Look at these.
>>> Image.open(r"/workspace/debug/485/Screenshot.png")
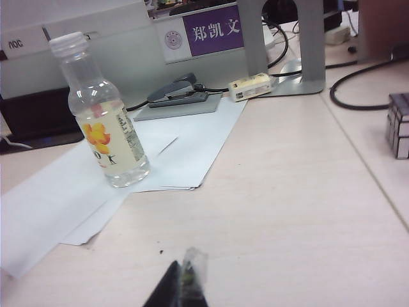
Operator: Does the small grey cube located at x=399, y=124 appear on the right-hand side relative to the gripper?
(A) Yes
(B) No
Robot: A
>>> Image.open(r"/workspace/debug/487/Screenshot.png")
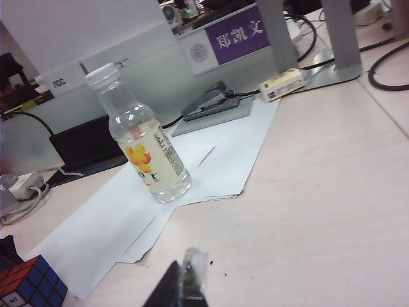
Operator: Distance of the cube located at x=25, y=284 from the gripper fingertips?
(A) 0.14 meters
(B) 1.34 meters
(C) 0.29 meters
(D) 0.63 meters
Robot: C
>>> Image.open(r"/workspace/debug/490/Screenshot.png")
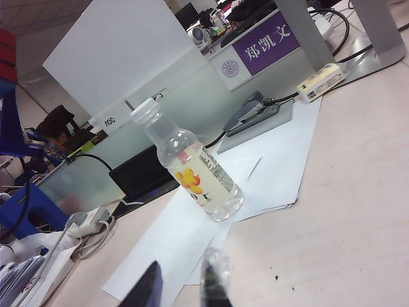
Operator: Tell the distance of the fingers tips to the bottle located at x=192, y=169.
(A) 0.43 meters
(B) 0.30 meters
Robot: B
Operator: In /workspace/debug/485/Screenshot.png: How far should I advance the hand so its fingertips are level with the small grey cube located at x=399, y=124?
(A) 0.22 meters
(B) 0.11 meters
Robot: A
